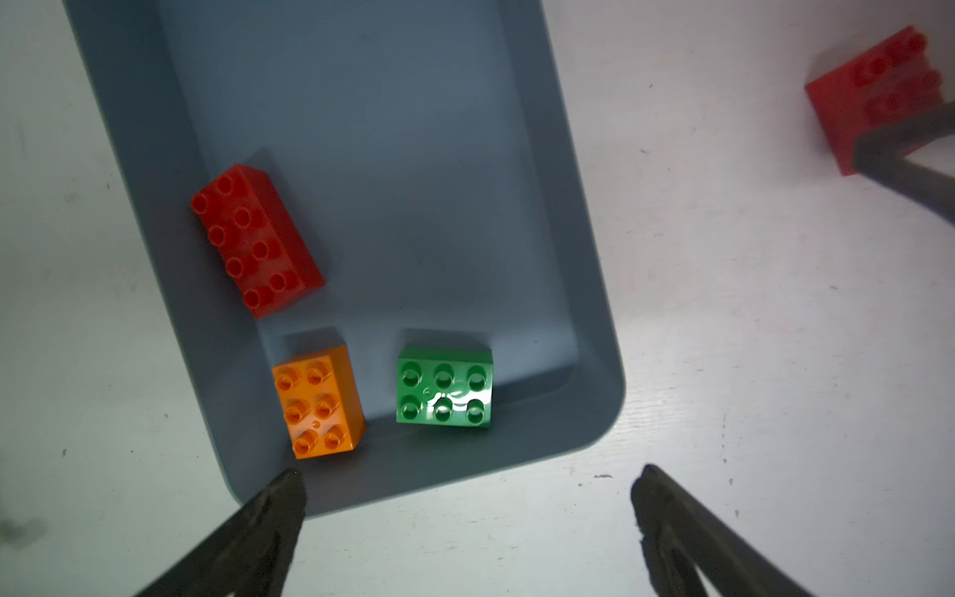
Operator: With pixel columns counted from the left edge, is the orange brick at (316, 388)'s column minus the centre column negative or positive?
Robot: Negative
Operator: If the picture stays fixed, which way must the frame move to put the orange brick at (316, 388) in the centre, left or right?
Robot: Left
